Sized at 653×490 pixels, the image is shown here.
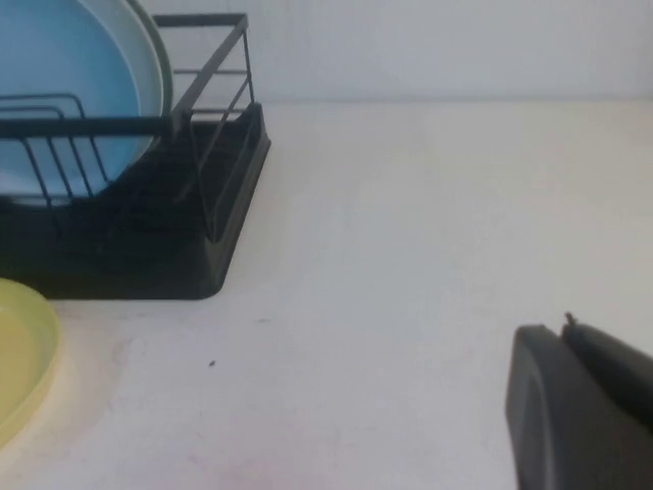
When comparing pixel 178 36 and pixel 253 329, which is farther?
pixel 178 36

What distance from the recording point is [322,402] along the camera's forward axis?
0.330m

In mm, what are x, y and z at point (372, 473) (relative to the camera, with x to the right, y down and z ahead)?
(25, 103, 289)

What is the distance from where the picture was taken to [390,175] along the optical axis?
579 millimetres

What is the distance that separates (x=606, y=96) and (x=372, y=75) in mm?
275

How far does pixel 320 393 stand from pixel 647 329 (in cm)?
20.1

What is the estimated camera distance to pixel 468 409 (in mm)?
321

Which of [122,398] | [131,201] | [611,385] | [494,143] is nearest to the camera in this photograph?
[611,385]

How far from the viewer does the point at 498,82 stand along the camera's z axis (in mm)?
732

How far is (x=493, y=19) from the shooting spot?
0.698 metres

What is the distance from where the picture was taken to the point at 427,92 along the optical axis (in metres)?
0.746

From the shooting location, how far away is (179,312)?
1.328 ft

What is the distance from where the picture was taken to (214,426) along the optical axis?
0.319m

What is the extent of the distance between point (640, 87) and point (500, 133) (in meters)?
0.202

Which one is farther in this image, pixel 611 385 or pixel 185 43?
pixel 185 43

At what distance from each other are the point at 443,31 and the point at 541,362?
2.218ft

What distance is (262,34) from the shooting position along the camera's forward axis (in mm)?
725

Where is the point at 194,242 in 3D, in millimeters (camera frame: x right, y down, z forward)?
(-82, -6, 410)

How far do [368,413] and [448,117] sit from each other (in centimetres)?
46.7

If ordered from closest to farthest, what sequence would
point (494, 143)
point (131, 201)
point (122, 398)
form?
point (122, 398), point (131, 201), point (494, 143)

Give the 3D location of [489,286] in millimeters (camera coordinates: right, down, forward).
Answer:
(115, 23, 416)

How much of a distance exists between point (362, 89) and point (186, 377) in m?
0.499

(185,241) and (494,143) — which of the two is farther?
(494,143)
